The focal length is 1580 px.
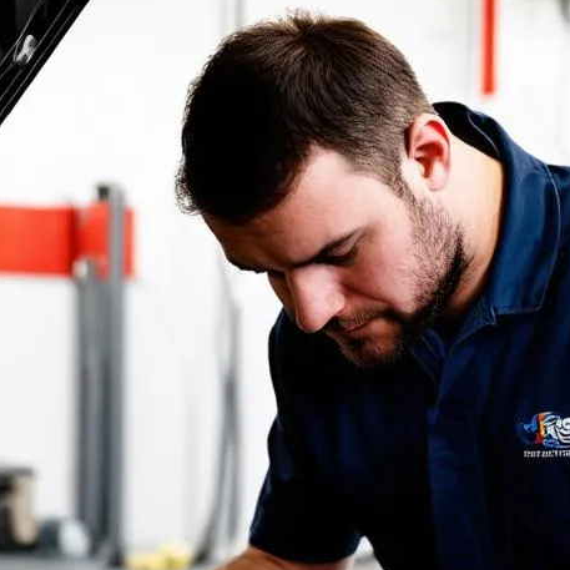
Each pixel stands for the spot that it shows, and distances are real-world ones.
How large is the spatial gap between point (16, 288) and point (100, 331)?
51cm

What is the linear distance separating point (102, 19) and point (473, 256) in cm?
685

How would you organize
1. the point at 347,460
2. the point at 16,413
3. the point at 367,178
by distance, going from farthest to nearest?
the point at 16,413 > the point at 347,460 > the point at 367,178

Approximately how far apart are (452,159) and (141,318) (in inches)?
268

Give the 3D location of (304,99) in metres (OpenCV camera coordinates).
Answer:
(0.02, -0.18, 1.55)

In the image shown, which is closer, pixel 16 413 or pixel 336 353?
pixel 336 353

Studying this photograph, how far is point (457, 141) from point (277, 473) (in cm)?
51

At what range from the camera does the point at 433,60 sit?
8685mm

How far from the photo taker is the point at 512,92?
334 inches

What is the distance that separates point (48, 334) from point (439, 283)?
22.7 feet

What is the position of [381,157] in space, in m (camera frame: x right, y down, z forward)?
(0.10, -0.13, 1.58)

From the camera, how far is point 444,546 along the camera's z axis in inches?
67.8

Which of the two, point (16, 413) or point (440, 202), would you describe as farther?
point (16, 413)

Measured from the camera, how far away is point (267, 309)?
27.7 feet

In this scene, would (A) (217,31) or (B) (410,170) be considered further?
(A) (217,31)

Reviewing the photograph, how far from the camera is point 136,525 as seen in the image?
8.42 metres

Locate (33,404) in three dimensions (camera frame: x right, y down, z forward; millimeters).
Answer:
(-1342, 638, 8393)

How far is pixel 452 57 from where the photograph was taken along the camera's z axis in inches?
343

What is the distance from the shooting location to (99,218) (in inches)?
319

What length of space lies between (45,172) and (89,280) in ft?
2.02

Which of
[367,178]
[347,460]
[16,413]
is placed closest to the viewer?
[367,178]

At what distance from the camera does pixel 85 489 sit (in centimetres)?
839

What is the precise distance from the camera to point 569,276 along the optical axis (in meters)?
1.70
